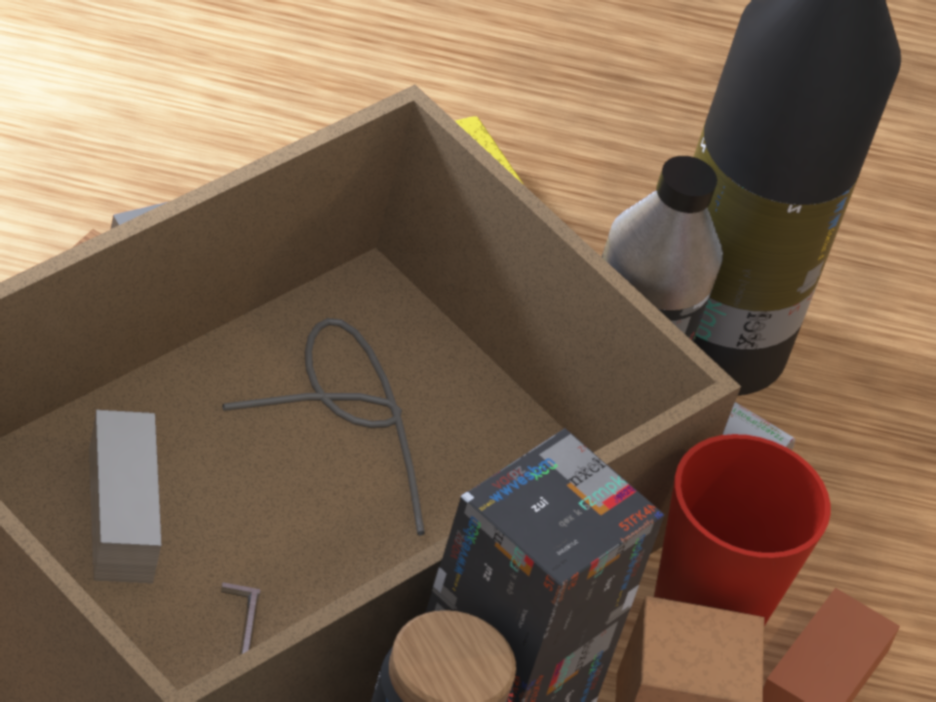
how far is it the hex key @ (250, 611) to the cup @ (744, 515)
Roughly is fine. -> Estimated: 27 cm.
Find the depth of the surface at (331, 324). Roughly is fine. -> The surface at (331, 324) sits about 207 cm away.
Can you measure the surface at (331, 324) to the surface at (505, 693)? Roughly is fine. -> Estimated: 39 cm.
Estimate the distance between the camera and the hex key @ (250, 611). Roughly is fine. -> The depth is 192 cm.
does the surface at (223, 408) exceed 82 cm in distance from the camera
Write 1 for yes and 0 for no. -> 1
